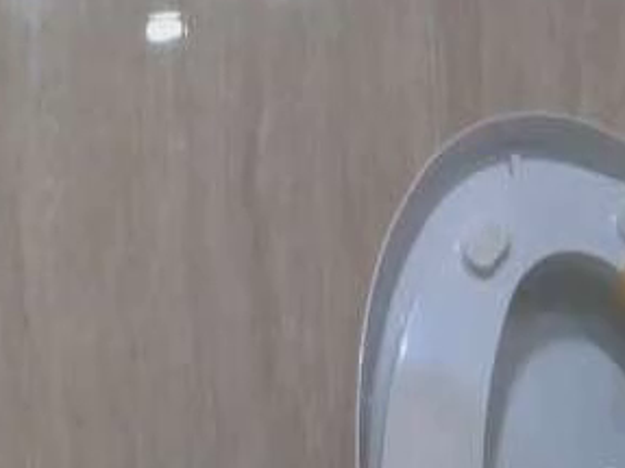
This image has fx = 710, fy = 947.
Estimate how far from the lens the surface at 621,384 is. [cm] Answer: Around 63 cm
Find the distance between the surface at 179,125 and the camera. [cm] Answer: Around 85 cm
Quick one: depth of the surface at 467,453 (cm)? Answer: Around 54 cm
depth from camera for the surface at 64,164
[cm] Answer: Around 82 cm
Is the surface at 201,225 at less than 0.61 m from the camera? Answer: No
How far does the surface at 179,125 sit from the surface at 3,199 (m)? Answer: Around 0.22 m
